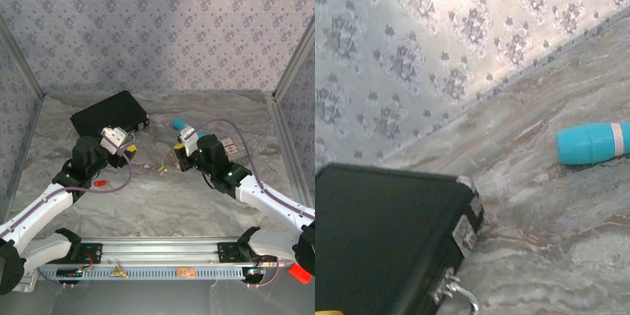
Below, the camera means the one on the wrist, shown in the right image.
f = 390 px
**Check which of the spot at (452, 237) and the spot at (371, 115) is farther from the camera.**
spot at (371, 115)

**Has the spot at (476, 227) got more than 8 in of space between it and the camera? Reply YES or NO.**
YES

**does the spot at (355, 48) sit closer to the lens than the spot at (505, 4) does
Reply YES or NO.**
YES

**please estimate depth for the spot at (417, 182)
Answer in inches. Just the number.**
15.6

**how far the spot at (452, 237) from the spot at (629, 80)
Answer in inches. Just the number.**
13.7

